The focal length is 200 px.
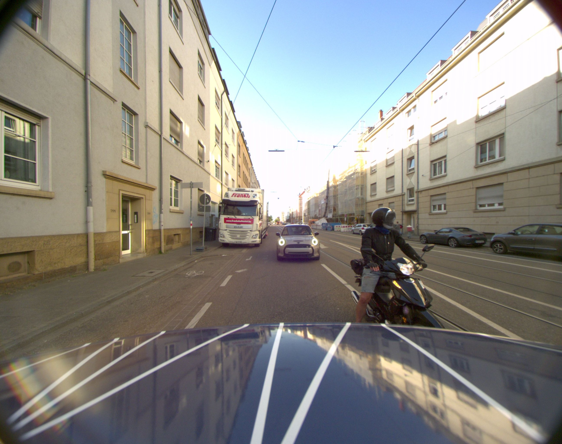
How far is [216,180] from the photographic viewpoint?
18180 millimetres

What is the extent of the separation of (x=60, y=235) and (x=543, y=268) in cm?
1503

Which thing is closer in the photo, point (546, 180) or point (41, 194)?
point (41, 194)

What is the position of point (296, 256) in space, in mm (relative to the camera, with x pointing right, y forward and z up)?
(533, 7179, -1184)

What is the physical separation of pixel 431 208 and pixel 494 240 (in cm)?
966

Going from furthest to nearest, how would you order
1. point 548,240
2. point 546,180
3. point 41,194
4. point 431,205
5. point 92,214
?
point 431,205, point 546,180, point 548,240, point 92,214, point 41,194

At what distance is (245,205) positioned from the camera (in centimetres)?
1154

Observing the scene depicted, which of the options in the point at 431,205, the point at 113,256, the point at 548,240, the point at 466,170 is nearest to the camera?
the point at 113,256

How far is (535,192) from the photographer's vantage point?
1110cm

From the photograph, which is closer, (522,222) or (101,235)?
(101,235)

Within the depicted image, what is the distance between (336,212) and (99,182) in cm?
3789

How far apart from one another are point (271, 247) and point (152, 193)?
7.20 metres

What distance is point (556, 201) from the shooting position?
1028 cm

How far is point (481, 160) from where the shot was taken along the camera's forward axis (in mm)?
14388

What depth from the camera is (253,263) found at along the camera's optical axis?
8084 millimetres

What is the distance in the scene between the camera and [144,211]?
8.06 meters

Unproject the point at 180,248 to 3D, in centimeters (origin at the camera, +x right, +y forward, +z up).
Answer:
(-573, 1110, -139)

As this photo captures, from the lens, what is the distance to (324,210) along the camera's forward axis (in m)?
49.9

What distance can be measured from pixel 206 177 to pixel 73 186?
10.6 metres

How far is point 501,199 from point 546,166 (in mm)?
2745

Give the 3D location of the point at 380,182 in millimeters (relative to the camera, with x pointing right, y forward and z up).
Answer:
(13530, 27220, 5693)

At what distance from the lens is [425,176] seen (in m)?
19.2

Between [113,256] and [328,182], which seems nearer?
[113,256]
